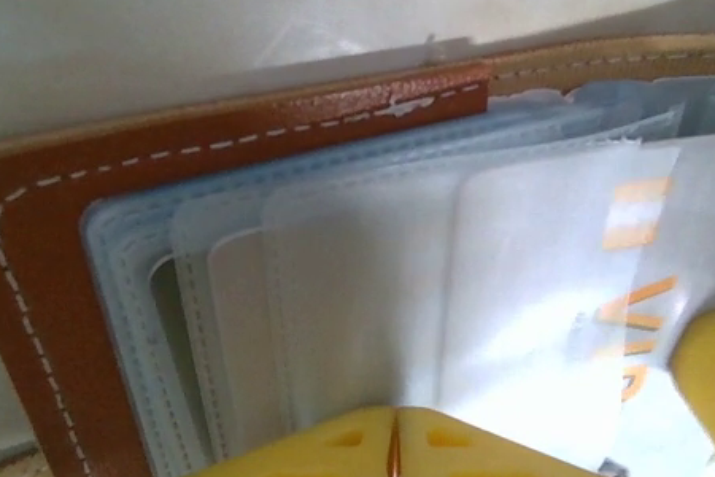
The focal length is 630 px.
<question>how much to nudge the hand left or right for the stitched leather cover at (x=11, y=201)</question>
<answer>0.035 meters to the left</answer>
